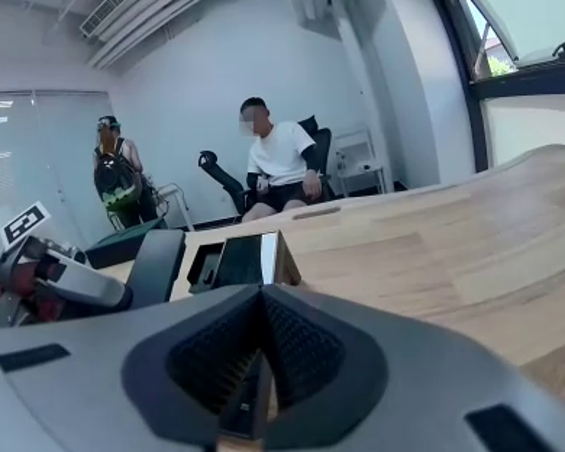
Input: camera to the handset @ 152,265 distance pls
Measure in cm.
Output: Roughly 18.8 cm
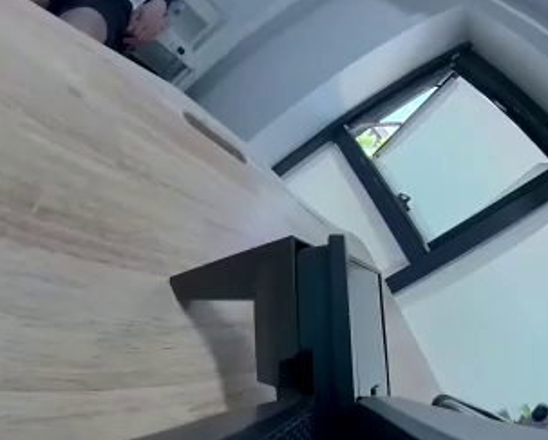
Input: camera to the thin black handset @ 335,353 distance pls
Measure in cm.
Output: Roughly 9.9 cm
